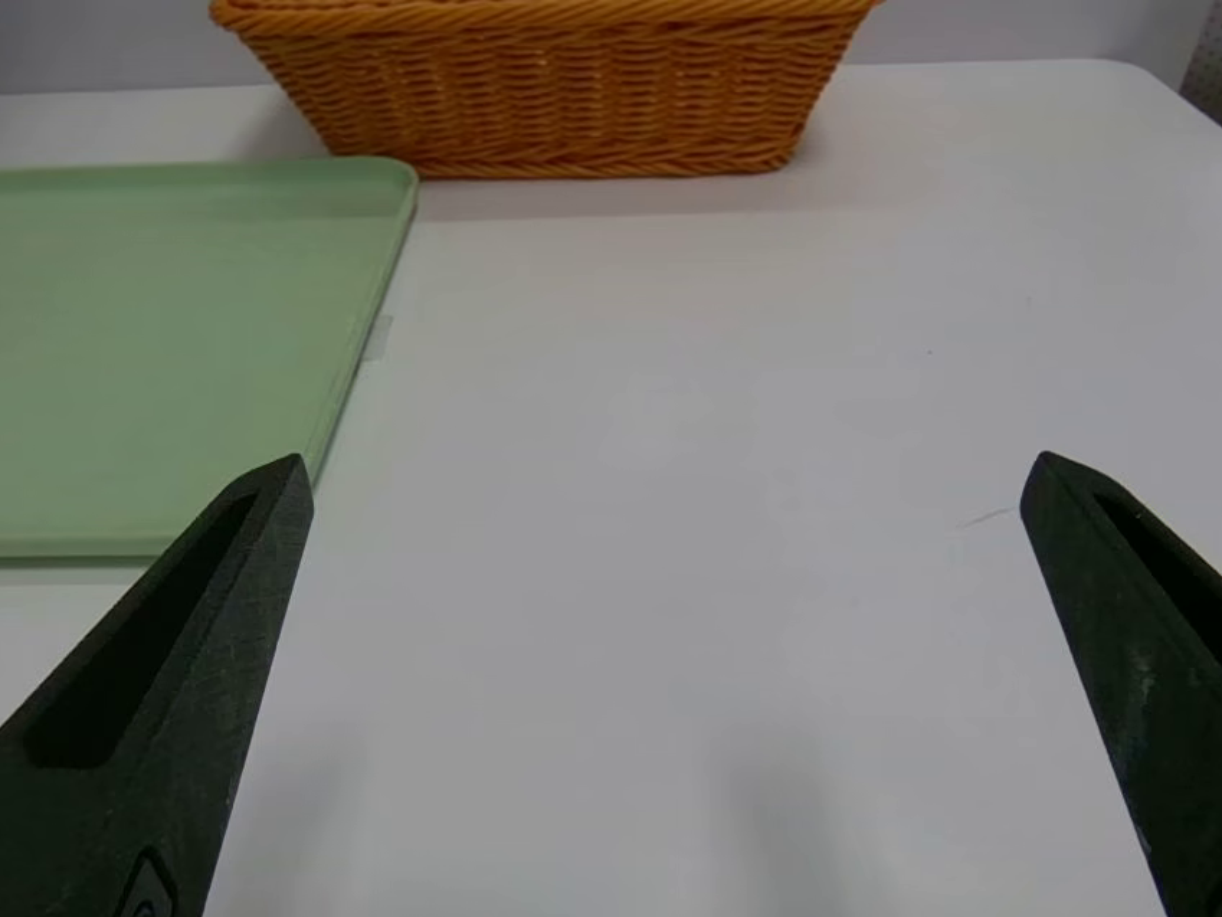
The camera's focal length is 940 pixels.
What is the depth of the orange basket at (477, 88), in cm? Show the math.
Physical span ≈ 24.0 cm
Edge pixels: (285, 89), (821, 89)
Span in the image = 821 - 285 = 536 px
Distance = focal length × physical span / span in the image = 940 × 24.0 / 536 = 42.1 cm
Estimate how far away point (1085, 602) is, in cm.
10.3
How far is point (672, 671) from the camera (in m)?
0.232
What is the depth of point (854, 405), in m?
0.311
